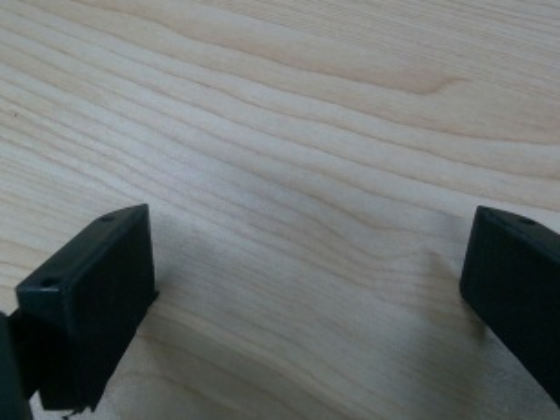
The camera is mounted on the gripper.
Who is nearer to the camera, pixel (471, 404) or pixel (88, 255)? Pixel (88, 255) sits closer.
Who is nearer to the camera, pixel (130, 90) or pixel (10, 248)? Pixel (10, 248) sits closer.
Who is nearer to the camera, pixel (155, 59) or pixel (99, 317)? Pixel (99, 317) sits closer.
